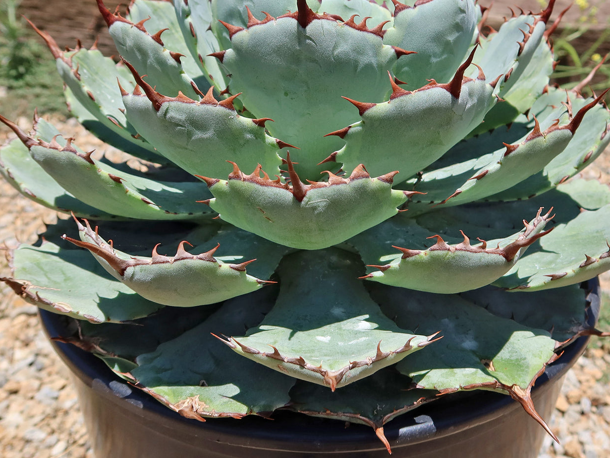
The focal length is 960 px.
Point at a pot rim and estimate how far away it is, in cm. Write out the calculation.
Pixel: (301, 424)
Edge pixels: (93, 390), (576, 361)
Size in the image = √((576 − 93)² + (390 − 361)²) = 484 px
Real size ≈ 24.5 cm
Depth = focal length × real size / size in the image = 960 × 24.5 / 484 = 48.6 cm
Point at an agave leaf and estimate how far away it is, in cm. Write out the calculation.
Pixel: (326, 325)
Edge pixels: (229, 337), (428, 341)
Size in the image = √((428 − 229)² + (341 − 337)²) = 199 px
Real size ≈ 9.9 cm
Depth = focal length × real size / size in the image = 960 × 9.9 / 199 = 47.8 cm
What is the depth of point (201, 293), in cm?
45.3
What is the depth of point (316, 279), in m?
0.512
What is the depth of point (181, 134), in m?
0.471
